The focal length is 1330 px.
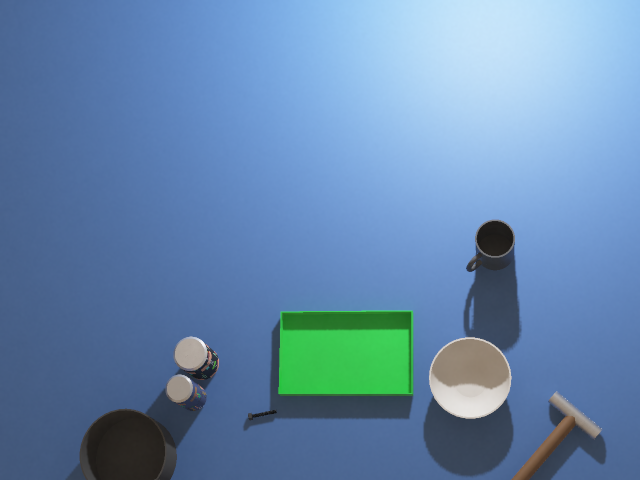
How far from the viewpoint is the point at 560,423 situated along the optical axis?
2.510 meters

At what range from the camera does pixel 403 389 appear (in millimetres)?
2580

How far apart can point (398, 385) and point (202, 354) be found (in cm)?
38.6

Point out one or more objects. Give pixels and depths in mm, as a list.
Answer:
- can [196, 358]: 2525 mm
- mug [493, 246]: 2628 mm

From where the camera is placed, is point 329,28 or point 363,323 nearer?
point 363,323

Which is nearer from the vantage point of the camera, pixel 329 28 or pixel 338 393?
pixel 338 393

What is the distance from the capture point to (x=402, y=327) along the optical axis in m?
2.611

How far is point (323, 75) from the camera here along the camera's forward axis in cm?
277.0

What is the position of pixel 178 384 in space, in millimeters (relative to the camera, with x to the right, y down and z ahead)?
(-266, 272, 2505)

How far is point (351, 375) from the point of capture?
2600 mm

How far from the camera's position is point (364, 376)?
2596mm

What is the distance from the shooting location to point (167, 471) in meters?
2.546

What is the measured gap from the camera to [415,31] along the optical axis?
9.082ft

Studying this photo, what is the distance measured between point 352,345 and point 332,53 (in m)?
0.621

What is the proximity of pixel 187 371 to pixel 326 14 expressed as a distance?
81.8 centimetres

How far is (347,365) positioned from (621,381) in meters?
0.526

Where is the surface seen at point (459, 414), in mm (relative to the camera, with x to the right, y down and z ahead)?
(264, 330, 2518)
